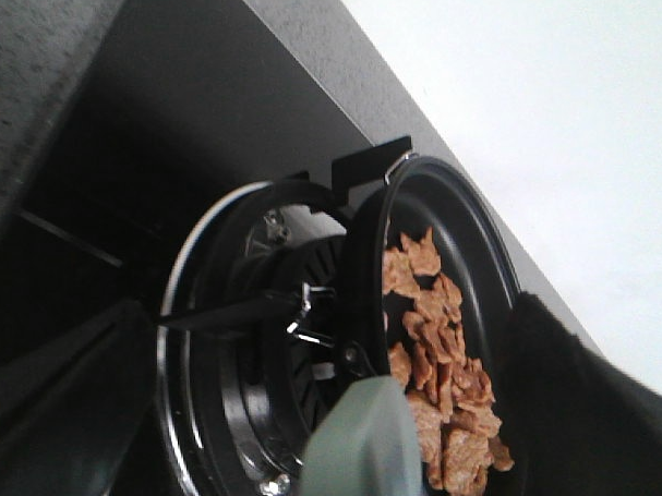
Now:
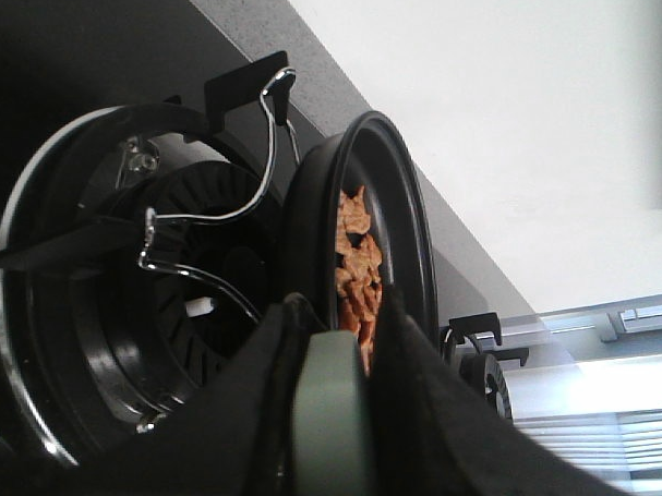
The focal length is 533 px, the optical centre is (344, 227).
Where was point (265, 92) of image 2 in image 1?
[389, 172]
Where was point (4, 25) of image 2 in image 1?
[179, 113]
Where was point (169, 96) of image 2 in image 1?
[300, 172]
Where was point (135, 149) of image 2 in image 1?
[274, 221]
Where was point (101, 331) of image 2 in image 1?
[238, 389]
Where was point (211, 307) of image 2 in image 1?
[333, 373]
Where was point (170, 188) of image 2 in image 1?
[306, 259]
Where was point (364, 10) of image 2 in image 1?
[473, 90]
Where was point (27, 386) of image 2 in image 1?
[177, 436]
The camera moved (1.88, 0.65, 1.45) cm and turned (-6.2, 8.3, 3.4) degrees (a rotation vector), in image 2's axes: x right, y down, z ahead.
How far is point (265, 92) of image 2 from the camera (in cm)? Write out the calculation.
Match in image 1: (389, 172)
Lens distortion: small
Corrected for the turn = (389, 172) rotated by (6.2, -8.3, -3.4) degrees = (307, 113)
Disparity in x = 307 - 265 = 42 px
Pixels from centre = 307 - 344 = -37 px
Depth = (focal length * move right - pixels from centre * move ahead) / disparity = (533 * 1.88 - (-37) * 1.45) / 42 = (1002.04 - (-53.65)) / 42 = 1055.69 / 42 = 25.1 cm
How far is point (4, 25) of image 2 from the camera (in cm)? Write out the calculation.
Match in image 1: (179, 113)
Lens distortion: small
Corrected for the turn = (179, 113) rotated by (6.2, -8.3, -3.4) degrees = (74, 55)
Disparity in x = 74 - 4 = 70 px
Pixels from centre = 74 - 344 = -270 px
Depth = (focal length * move right - pixels from centre * move ahead) / disparity = (533 * 1.88 - (-270) * 1.45) / 70 = (1002.04 - (-391.5)) / 70 = 1393.54 / 70 = 19.9 cm
